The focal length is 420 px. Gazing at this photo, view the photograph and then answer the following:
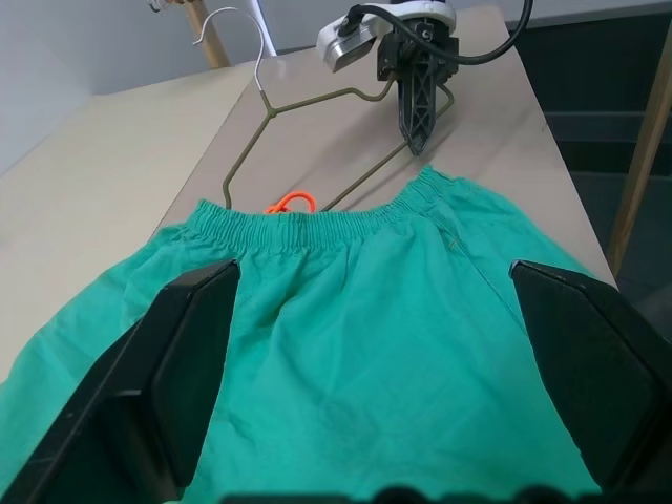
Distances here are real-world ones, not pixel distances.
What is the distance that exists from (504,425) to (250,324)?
0.540ft

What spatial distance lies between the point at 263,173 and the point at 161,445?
395mm

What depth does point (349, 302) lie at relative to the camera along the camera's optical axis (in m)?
0.272

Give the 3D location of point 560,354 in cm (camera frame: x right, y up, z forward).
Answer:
(4.6, -2.1, 8.3)

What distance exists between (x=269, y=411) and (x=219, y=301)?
0.165m

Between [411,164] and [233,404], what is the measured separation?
253 mm

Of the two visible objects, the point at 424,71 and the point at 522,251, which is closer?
the point at 522,251

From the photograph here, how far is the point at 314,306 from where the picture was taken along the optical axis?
0.914 ft

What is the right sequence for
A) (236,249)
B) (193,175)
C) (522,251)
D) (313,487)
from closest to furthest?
(313,487), (522,251), (236,249), (193,175)

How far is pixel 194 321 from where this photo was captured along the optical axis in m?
0.074

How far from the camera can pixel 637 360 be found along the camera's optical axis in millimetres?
63

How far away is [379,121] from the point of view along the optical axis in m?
0.450

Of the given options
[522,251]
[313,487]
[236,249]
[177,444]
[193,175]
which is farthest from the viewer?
[193,175]

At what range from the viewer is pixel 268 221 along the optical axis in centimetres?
33.2

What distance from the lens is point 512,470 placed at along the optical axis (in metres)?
0.184

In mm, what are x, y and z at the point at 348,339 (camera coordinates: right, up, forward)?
(8, -54, 256)

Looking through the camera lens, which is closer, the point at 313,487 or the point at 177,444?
the point at 177,444

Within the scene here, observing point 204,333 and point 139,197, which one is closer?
point 204,333

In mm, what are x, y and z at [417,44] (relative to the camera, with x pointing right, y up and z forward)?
(65, 162, 322)

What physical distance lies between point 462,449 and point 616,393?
14.8 cm

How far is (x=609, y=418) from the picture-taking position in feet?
0.226

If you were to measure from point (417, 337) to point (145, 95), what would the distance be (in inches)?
29.15

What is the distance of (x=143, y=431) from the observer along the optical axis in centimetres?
6.2
